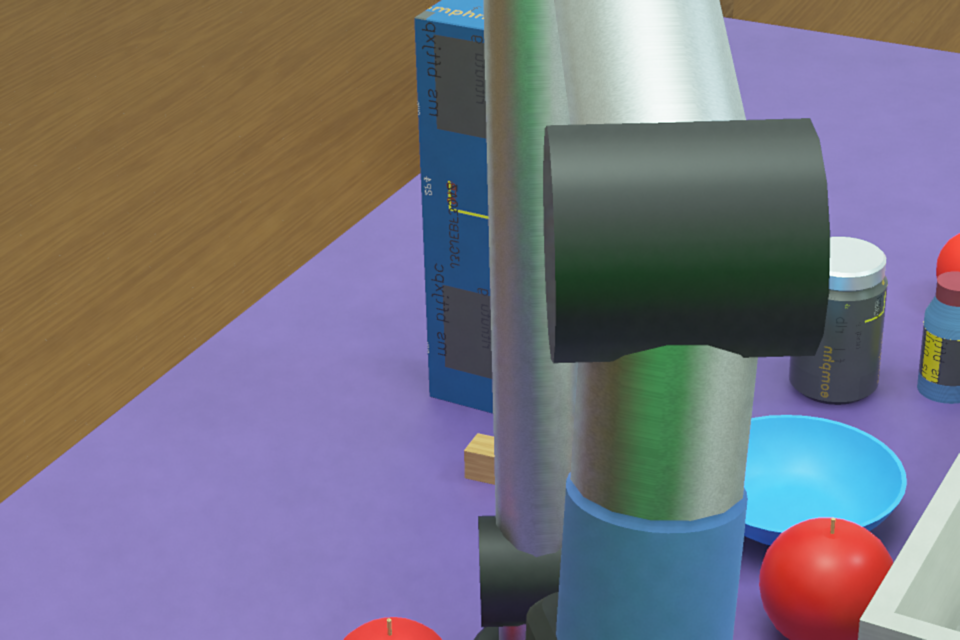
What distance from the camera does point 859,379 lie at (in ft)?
4.584

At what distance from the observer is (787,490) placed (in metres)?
1.309

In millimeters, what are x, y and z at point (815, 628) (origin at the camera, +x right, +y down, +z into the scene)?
(197, 181, 1130)

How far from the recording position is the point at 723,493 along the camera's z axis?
51.0cm

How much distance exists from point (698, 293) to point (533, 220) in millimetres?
527

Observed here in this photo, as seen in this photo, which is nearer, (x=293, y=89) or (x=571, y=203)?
(x=571, y=203)

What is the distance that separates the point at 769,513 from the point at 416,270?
44.3cm

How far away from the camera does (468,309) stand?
137.7 cm

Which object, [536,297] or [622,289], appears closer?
[622,289]

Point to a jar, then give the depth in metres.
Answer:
(847, 328), 1.374 metres

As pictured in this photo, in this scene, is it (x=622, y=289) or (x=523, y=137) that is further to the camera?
(x=523, y=137)

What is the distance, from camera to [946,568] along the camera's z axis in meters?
1.106

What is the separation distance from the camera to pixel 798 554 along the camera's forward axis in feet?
3.727

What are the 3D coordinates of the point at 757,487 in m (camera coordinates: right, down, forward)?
(0.190, 0.115, 1.313)

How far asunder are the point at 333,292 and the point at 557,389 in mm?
575

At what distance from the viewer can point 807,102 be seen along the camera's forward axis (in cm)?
190.8

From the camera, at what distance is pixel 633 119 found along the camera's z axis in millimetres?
503

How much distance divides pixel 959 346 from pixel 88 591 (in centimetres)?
63.6
